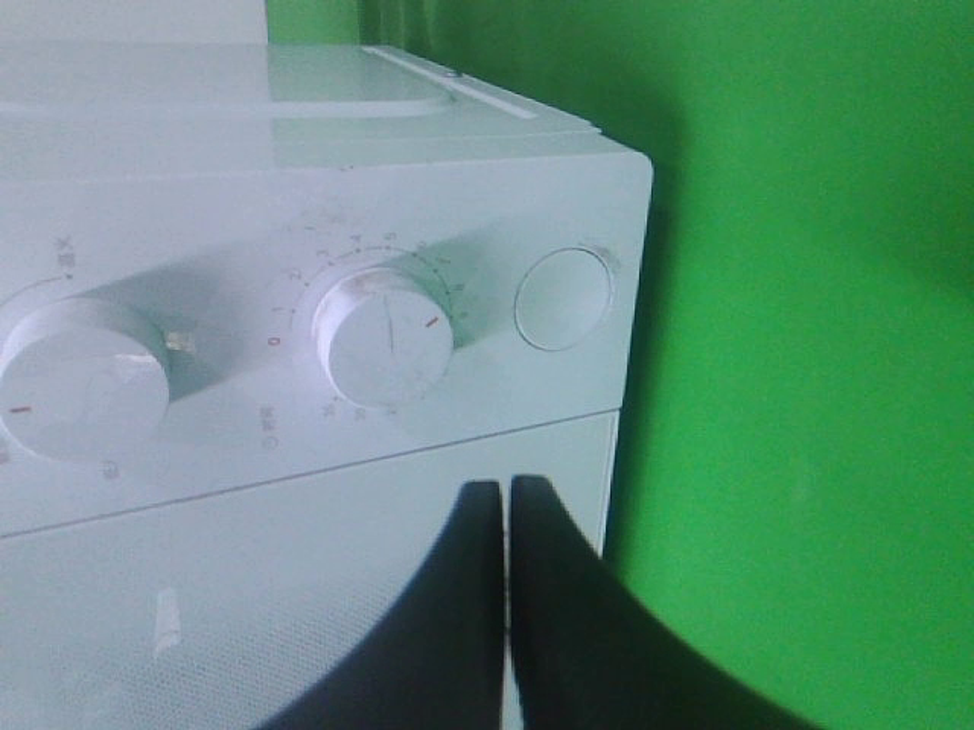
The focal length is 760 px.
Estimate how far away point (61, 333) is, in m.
0.174
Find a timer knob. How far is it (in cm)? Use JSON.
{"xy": [384, 333], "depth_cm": 20.5}
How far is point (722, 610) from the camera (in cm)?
24.9
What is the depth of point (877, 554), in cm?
19.2
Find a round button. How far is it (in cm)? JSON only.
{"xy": [563, 297], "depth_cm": 24.2}
